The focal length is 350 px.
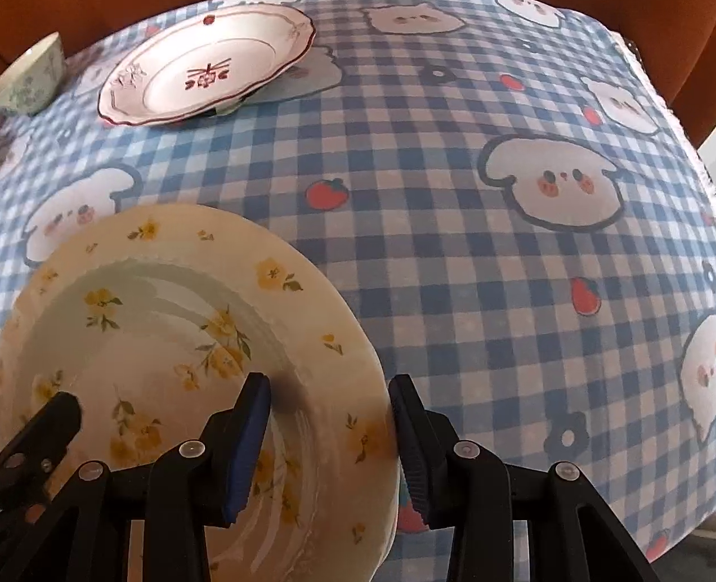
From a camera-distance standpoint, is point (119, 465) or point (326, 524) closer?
point (326, 524)

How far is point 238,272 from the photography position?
121mm

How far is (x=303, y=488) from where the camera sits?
10.2 centimetres

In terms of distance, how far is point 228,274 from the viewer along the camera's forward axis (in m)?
0.120

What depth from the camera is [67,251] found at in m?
0.121

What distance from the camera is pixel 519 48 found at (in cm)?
25.8

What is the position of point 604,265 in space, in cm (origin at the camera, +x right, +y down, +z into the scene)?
(15.3, -1.6, 17.4)

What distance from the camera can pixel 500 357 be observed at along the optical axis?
0.155m

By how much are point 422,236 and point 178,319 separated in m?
0.124

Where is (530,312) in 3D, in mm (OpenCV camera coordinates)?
(89, 10, 163)

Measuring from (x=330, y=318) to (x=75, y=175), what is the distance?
0.251 metres

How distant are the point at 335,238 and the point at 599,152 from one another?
0.223m

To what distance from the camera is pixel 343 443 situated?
9.9 centimetres

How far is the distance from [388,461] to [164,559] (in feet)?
0.231

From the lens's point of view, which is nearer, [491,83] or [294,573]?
[294,573]

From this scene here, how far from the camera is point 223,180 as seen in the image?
189 mm

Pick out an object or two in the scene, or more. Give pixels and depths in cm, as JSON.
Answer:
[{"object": "top plate", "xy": [161, 360], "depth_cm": 12.9}]

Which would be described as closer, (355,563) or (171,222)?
(355,563)
